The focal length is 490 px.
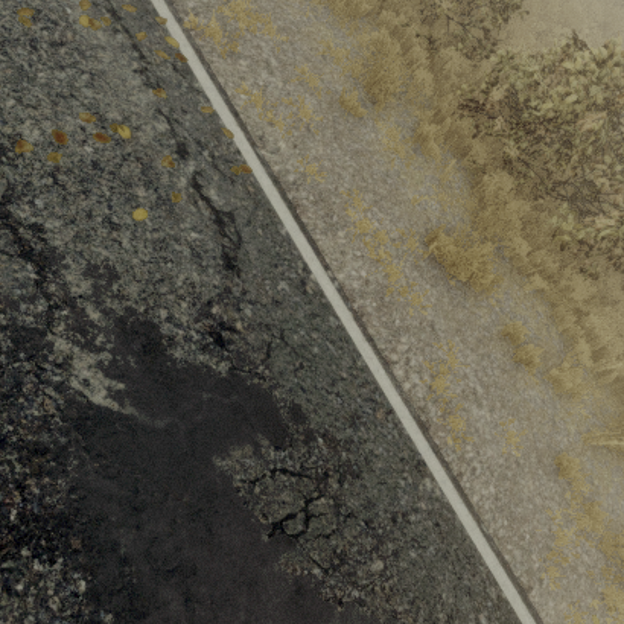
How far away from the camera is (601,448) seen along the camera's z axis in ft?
21.9

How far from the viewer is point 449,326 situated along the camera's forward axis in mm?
6211

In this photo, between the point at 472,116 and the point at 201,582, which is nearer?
the point at 201,582

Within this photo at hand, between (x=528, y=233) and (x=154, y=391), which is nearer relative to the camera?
(x=154, y=391)

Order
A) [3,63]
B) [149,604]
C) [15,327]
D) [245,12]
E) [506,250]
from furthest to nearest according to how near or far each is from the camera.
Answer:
[506,250] > [245,12] > [3,63] > [15,327] > [149,604]

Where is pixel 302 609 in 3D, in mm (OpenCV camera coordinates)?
(-71, 2477, 3969)

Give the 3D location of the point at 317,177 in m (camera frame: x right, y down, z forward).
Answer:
(0.09, -1.67, 6.14)

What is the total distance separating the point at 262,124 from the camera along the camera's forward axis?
602 centimetres

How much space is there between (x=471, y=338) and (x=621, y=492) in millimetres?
3176

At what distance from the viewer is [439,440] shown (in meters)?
5.43

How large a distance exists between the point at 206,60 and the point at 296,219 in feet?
7.30

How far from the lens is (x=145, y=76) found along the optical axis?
17.4ft

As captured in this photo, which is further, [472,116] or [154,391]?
[472,116]

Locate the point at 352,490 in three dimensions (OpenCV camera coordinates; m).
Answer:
(0.40, 1.72, 4.58)

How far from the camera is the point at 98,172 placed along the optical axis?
465 cm

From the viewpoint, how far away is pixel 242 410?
4403 millimetres

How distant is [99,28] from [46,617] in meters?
5.30

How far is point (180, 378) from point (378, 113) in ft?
16.2

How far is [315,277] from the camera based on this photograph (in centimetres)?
537

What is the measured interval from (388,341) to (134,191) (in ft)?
10.1

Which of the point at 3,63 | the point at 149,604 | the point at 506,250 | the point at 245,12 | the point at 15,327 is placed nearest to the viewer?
the point at 149,604

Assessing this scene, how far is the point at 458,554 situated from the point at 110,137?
539 cm

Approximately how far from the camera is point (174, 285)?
456cm
